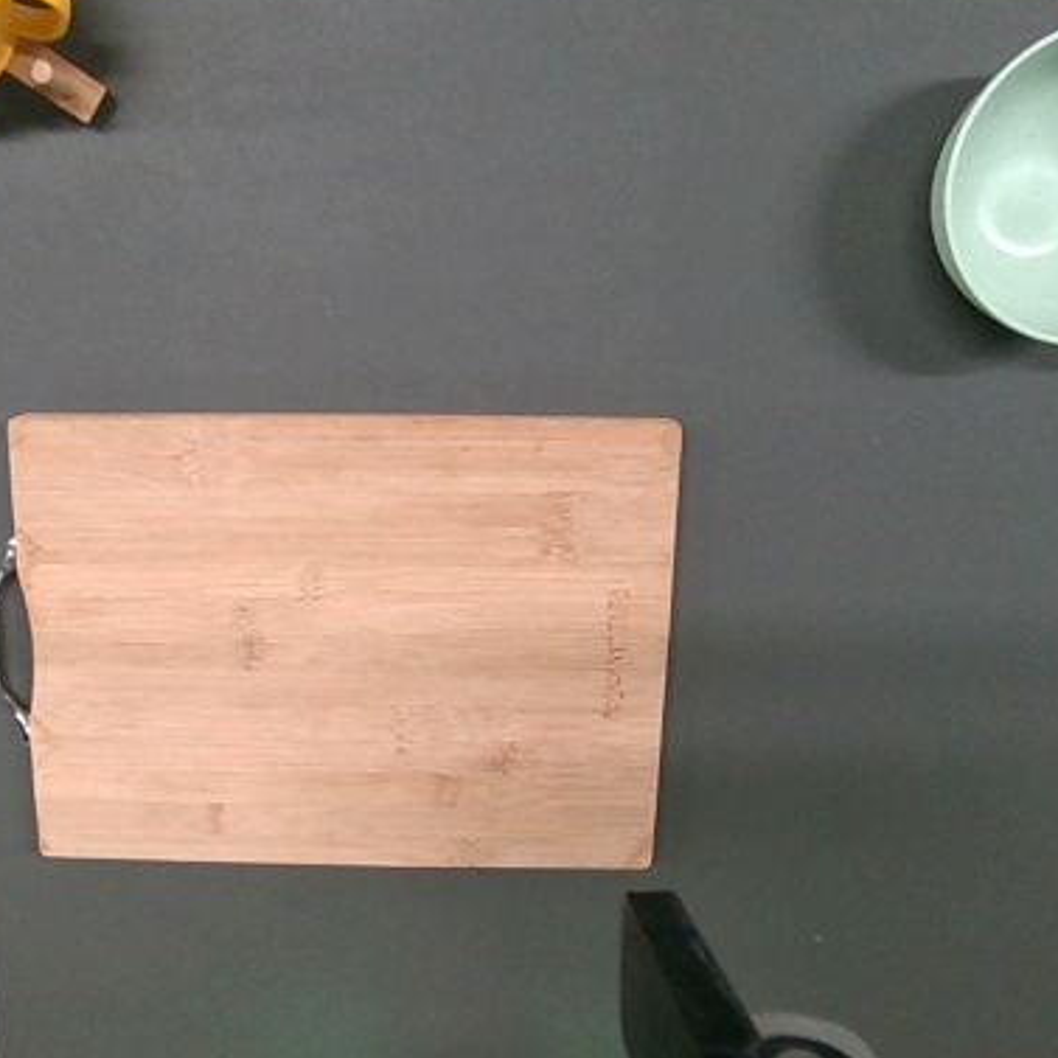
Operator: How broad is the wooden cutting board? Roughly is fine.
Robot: ~326 mm
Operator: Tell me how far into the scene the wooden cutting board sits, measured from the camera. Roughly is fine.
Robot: ~557 mm
